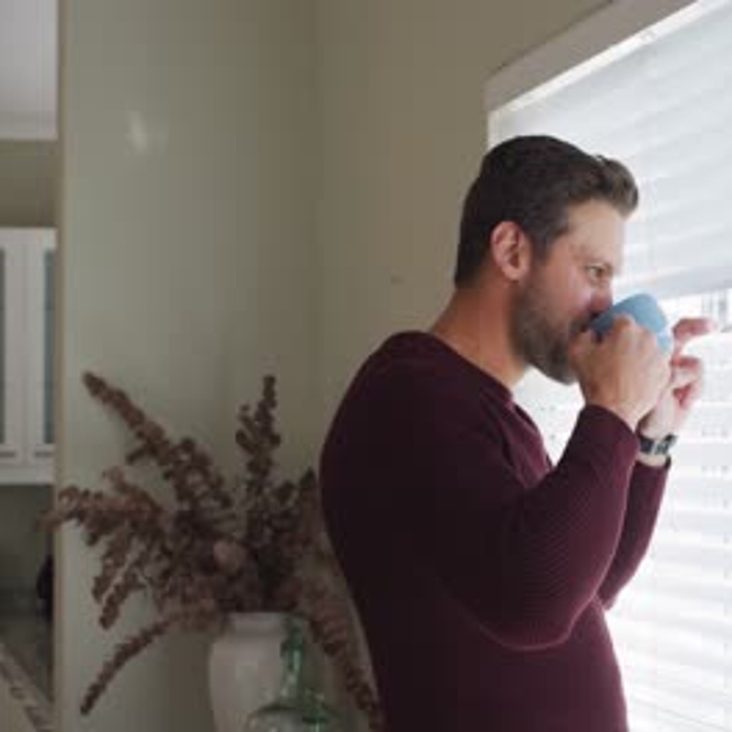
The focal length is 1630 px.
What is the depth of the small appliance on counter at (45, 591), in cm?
584.8
